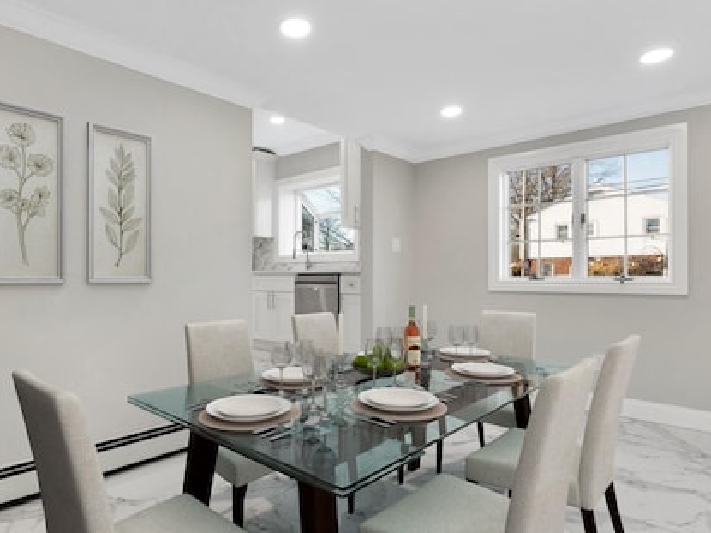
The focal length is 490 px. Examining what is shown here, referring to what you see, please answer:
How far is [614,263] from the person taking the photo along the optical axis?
12.7ft

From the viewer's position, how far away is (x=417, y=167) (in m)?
4.91

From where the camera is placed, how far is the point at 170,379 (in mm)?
2819

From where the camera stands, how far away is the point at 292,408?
1.53 metres

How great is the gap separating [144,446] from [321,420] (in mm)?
1732

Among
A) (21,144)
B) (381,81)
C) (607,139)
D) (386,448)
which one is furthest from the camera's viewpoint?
(607,139)

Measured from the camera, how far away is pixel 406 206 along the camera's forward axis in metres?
4.83

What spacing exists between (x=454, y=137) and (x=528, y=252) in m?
1.19

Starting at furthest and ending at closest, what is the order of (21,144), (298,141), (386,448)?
(298,141)
(21,144)
(386,448)

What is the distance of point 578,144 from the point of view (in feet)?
13.0

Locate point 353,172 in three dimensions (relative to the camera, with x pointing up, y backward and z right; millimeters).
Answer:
(864, -4457, -33)

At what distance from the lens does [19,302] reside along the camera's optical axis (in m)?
2.18

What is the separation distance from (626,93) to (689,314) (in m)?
1.56

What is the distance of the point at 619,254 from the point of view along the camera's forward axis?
386 centimetres

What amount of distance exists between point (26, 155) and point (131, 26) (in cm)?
82

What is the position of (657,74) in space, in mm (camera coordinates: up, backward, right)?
(1174, -3113, 1821)

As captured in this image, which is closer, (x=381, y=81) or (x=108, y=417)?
(x=108, y=417)

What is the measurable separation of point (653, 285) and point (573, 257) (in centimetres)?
59

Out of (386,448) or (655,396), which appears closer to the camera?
(386,448)

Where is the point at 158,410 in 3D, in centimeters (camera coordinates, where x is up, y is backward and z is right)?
(-46, -154, -64)

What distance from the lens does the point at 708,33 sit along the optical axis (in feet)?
8.59

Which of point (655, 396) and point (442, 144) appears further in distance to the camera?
point (442, 144)

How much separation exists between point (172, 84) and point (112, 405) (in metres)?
1.86
